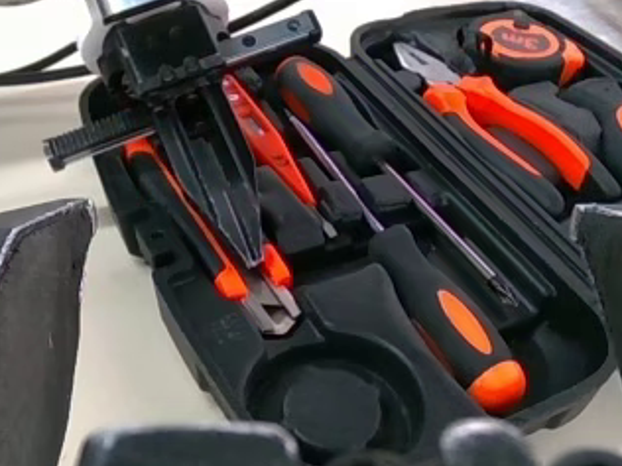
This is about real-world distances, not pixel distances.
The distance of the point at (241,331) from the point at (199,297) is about 2.3 centimetres.
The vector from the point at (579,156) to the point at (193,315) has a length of 19.5 centimetres.
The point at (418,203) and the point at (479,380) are 9.0 centimetres apart.
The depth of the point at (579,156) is 36.1 centimetres.
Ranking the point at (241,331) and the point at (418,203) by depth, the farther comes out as the point at (418,203).
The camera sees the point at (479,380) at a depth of 27.0 centimetres.
